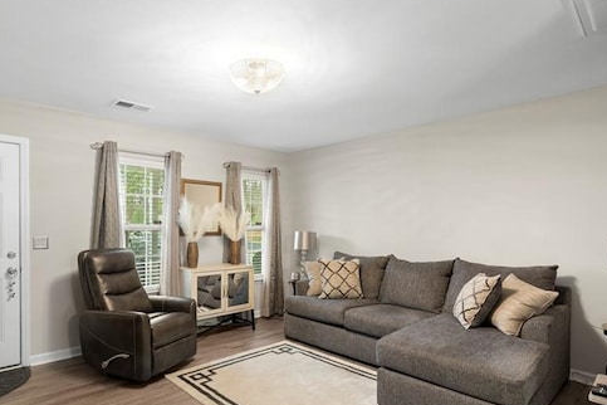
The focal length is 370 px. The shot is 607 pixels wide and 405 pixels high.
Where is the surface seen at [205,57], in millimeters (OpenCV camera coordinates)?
(-681, -990, 2500)

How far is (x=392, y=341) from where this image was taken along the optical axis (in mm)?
2697

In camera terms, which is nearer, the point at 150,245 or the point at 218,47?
the point at 218,47

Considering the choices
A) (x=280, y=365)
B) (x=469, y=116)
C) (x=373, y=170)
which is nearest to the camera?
(x=280, y=365)

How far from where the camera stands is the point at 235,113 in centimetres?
379

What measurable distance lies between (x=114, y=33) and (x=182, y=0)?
0.59 m

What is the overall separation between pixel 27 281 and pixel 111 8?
107 inches

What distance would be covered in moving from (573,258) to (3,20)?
15.0 ft

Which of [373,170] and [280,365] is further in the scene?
[373,170]

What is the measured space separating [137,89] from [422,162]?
3.16 metres

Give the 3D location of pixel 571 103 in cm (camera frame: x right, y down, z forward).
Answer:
(234, -86, 353)

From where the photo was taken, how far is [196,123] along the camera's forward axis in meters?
4.11

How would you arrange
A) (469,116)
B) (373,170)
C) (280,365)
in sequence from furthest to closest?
1. (373,170)
2. (469,116)
3. (280,365)

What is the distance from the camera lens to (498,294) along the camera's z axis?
3081 mm

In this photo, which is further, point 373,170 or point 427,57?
point 373,170

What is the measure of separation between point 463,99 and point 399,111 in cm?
59

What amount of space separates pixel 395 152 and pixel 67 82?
358 cm

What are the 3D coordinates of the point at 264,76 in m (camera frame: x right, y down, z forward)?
(-0.27, -0.84, 2.48)

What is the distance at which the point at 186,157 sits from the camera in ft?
15.0

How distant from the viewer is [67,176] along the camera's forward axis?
139 inches

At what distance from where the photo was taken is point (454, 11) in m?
2.13

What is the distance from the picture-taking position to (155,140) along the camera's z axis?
421 centimetres

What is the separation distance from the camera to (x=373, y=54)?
2.59 meters
